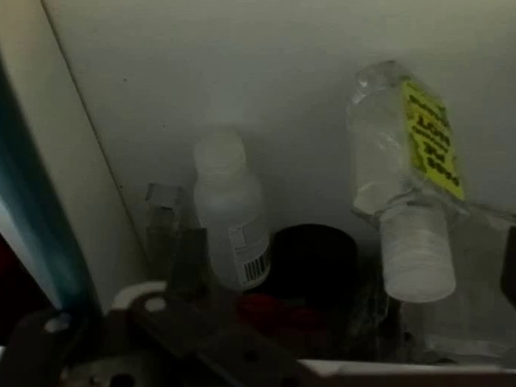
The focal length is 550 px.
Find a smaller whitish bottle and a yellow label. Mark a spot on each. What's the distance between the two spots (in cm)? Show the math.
Smaller whitish bottle: at (229, 200), depth ≈ 24.9 cm
Yellow label: at (425, 116), depth ≈ 21.2 cm
Gap across the image ≈ 8.5 cm
Depth gap = 24.9 − 21.2 = 3.7 cm
Straight-line distance = √(gap across the image² + depth gap²) = √(8.5² + 3.7²) = 9.3 cm
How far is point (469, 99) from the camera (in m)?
0.24
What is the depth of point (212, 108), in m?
0.25
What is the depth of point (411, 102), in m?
0.21
